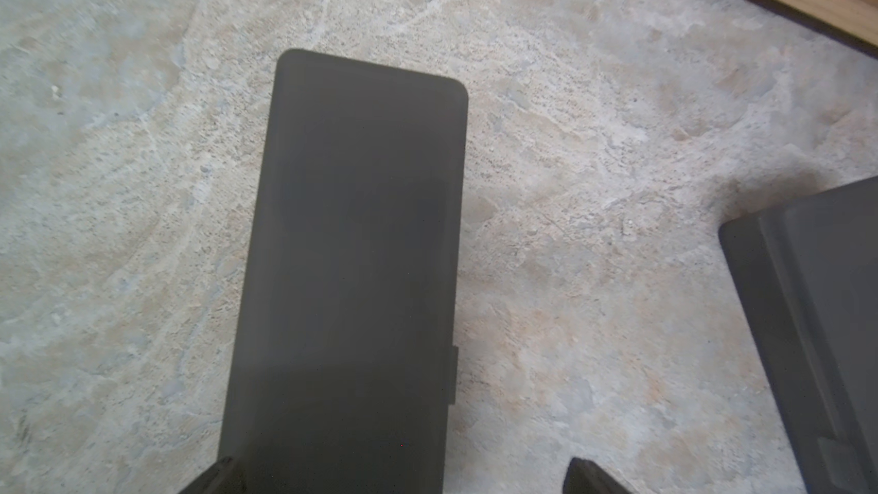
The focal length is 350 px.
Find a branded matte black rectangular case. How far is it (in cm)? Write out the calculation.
Pixel: (340, 392)
Edges: (240, 306), (452, 328)
Size in the image = sqrt((452 - 240)^2 + (328 - 306)^2) = 213 px
True size: about 6.7 cm
Distance = focal length * true size / size in the image = 350 * 6.7 / 213 = 11.0 cm
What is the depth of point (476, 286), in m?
0.140
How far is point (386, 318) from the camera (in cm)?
11.1
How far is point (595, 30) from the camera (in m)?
0.163
